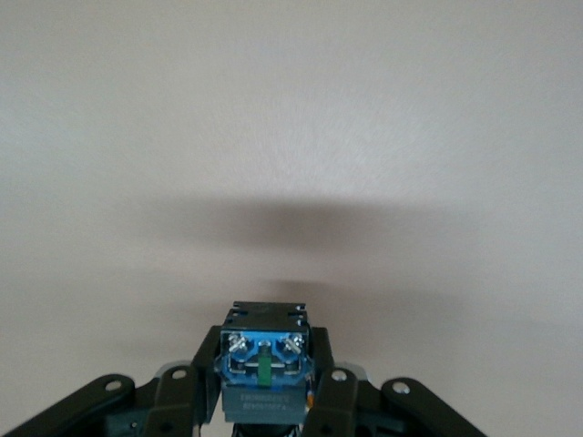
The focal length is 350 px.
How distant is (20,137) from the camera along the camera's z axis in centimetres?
23.9

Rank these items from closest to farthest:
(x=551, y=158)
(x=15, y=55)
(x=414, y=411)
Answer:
(x=414, y=411), (x=551, y=158), (x=15, y=55)

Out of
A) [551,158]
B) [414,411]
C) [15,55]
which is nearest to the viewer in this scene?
[414,411]

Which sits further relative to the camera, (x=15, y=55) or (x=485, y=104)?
(x=15, y=55)

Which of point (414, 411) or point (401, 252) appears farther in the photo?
point (401, 252)

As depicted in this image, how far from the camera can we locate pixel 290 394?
139 mm

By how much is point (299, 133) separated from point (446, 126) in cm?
9.1

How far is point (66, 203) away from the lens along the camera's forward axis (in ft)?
0.793

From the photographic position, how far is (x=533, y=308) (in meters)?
0.222

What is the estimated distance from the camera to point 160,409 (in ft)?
0.314

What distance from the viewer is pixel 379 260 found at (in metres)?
0.228

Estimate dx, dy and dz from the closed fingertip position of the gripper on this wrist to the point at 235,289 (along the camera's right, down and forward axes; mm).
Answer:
(-29, -13, 74)

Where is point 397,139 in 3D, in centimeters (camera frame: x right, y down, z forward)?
(6.5, -5.0, 21.9)

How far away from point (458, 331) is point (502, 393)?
0.051 metres

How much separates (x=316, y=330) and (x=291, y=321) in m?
0.011

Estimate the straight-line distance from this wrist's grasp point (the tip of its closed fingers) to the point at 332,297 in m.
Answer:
0.078

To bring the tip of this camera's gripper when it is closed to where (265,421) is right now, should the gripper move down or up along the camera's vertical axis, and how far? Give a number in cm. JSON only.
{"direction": "down", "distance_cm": 2.0}

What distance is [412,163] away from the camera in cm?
22.0

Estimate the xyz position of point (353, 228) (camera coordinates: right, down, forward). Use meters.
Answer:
(0.039, 0.005, 0.227)

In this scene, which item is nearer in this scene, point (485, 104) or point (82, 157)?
point (485, 104)

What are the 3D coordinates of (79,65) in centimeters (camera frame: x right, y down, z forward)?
(-14.2, -10.2, 23.1)

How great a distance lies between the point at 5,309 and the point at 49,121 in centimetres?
14.1

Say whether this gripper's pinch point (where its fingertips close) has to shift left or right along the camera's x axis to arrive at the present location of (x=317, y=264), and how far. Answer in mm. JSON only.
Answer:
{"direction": "right", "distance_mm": 26}

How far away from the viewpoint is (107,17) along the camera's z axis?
22.6 centimetres

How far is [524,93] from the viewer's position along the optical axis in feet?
0.688

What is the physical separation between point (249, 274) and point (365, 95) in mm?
137

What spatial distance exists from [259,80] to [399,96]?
88 mm
